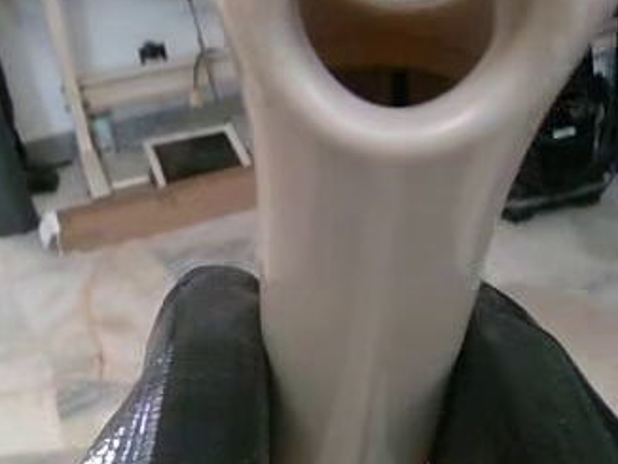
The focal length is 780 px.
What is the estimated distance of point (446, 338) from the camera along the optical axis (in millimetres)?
74

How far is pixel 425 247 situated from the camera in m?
0.07

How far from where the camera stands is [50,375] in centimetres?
131.7

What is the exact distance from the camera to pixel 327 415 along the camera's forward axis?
7.9cm

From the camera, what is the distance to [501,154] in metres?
0.06

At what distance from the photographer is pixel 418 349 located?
7.3 centimetres

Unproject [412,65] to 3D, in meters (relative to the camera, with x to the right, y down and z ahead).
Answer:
(0.009, -0.014, 0.067)

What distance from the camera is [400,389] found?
76mm

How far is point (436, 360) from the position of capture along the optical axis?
0.250ft

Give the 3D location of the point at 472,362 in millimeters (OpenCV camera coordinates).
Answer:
(18, 14, 82)

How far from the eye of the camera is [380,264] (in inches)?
2.56

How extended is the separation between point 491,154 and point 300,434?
3.8 cm

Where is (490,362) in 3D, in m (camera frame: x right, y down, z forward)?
(0.019, 0.014, 0.080)
